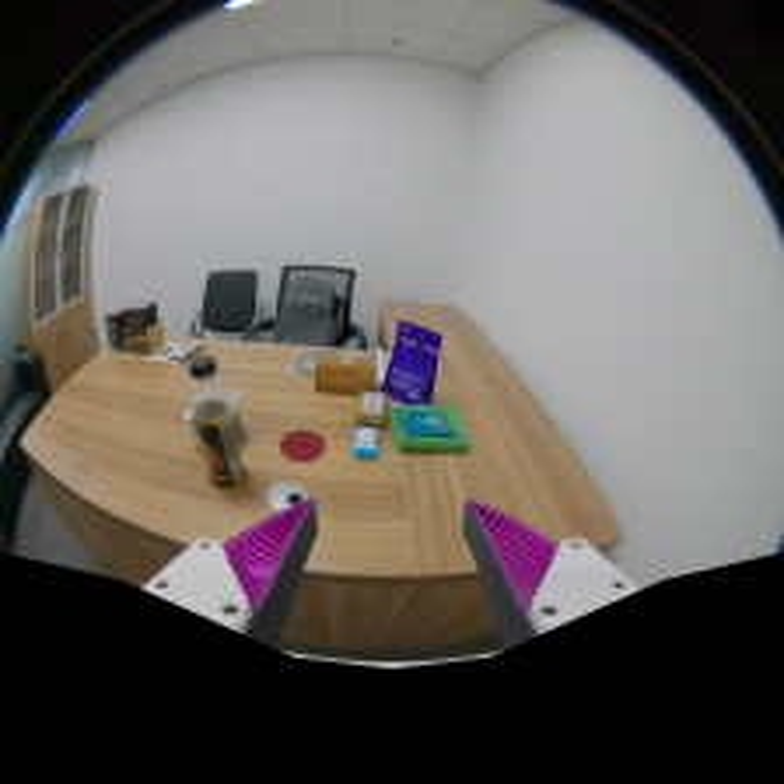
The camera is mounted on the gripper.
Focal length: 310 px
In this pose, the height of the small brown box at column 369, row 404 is 0.034 m.
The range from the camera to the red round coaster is 0.585 m.
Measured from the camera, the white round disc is 0.471 m away.
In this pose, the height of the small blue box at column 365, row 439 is 0.023 m.
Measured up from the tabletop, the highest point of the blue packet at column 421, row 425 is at 0.036 m.
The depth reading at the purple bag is 0.747 m.
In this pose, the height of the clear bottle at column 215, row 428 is 0.226 m.
